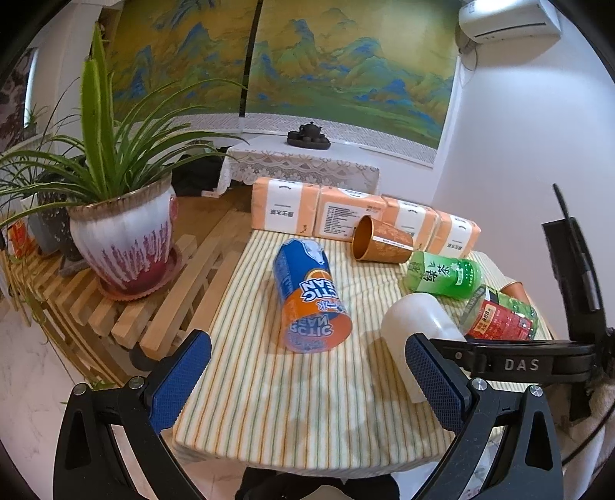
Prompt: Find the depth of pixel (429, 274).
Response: Approximately 29.7 centimetres

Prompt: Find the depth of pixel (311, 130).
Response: Approximately 115.2 centimetres

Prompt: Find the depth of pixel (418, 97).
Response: Approximately 128.4 centimetres

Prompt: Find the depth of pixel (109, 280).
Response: Approximately 22.7 centimetres

